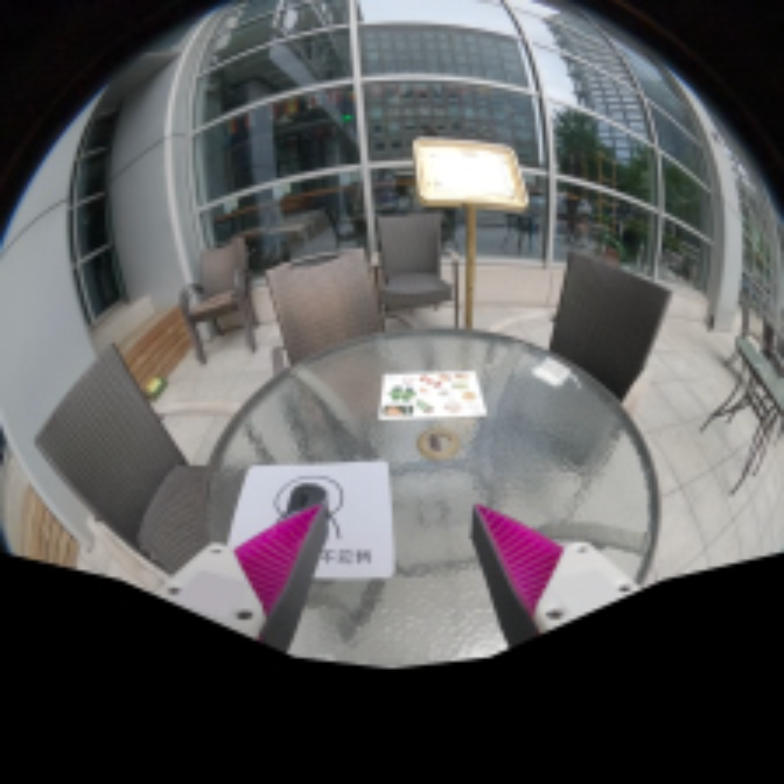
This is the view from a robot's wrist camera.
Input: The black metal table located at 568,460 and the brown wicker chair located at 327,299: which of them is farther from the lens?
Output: The brown wicker chair.
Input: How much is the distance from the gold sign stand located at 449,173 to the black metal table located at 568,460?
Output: 41.5 inches.
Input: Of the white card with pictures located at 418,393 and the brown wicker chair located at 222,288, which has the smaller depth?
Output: The white card with pictures.
